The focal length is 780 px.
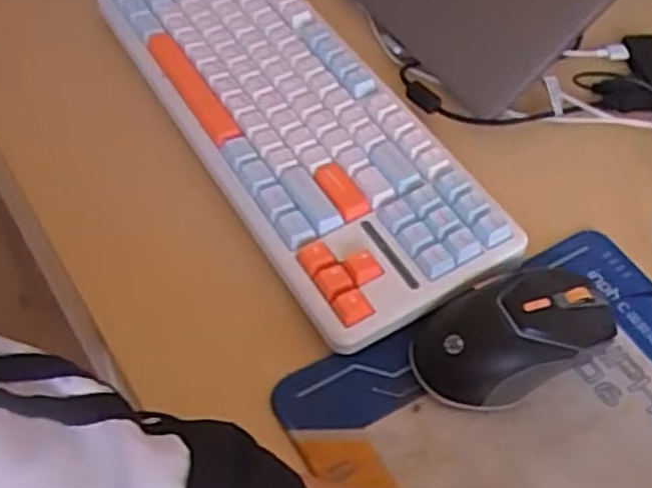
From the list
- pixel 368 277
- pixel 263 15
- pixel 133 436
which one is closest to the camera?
pixel 133 436

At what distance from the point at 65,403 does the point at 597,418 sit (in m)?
0.282

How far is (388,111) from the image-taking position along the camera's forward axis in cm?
51.5

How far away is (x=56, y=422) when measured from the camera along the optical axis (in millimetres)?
276

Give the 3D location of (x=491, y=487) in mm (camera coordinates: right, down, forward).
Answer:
(84, 124, 395)

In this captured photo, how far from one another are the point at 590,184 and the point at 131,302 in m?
0.512

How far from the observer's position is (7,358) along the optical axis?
0.285 meters

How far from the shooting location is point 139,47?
22.81 inches

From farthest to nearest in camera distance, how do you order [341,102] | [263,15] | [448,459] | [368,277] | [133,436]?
[263,15], [341,102], [368,277], [448,459], [133,436]

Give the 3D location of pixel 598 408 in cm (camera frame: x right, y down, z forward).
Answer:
(15.0, 9.1, 42.7)

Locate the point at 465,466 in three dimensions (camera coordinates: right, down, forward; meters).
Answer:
(0.072, 0.115, 0.402)

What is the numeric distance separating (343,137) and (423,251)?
10.2 cm

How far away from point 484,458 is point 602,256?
165 mm

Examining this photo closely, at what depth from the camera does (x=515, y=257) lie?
460mm

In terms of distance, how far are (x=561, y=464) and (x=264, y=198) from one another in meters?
0.228

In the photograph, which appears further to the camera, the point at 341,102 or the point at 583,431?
the point at 341,102

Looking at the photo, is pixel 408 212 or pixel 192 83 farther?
pixel 192 83

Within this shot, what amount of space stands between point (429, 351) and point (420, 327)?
0.020 m

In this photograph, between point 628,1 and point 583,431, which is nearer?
point 583,431

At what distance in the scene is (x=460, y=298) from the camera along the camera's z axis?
0.441 meters

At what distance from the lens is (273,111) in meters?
0.525

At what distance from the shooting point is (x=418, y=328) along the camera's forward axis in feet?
1.444

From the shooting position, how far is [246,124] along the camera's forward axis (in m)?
0.517
